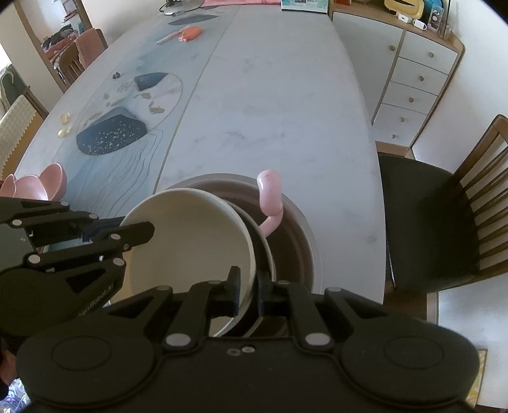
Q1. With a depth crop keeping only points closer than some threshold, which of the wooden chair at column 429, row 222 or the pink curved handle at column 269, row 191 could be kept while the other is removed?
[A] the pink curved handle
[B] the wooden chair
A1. A

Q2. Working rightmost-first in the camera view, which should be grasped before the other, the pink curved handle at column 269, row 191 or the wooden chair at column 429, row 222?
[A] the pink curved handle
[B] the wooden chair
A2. B

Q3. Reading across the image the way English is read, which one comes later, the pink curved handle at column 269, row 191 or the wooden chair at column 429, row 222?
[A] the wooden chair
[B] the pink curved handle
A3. A

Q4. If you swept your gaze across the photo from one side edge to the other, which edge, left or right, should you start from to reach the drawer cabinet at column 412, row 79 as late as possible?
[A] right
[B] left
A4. B

